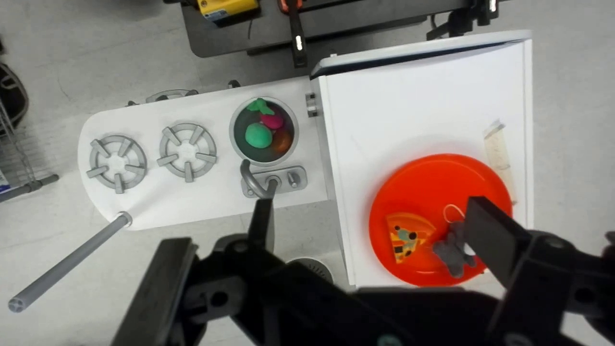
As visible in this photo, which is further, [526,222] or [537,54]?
[537,54]

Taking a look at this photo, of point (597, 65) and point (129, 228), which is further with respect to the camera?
point (597, 65)

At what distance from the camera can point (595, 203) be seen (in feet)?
4.39

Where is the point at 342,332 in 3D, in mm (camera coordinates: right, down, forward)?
(7, 33, 72)

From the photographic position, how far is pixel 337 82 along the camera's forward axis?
1.431 ft

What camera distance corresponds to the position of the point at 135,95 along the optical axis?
1.28m

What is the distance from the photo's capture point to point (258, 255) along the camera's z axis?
0.11 m

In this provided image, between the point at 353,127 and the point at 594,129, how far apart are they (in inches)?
51.02

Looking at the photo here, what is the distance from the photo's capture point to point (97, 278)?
4.745 ft

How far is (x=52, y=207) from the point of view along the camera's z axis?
1378 millimetres

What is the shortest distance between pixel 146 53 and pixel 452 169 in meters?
1.17

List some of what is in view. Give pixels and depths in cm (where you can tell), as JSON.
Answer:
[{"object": "pizza-slice toy", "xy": [409, 236], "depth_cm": 46.0}, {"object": "sink", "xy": [232, 136], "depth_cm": 84.5}, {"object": "grey post", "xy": [72, 261], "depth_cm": 67.4}, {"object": "white counter", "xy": [211, 204], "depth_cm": 88.6}, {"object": "plate", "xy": [432, 184], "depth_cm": 46.1}, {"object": "tap", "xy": [271, 184]}]

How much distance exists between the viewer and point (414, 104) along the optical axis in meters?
0.44

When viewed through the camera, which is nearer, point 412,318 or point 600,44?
point 412,318

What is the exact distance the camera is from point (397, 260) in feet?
1.55

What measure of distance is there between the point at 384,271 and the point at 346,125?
0.695ft

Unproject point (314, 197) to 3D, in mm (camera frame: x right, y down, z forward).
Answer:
(19, 62, 882)

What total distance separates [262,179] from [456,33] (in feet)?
1.70
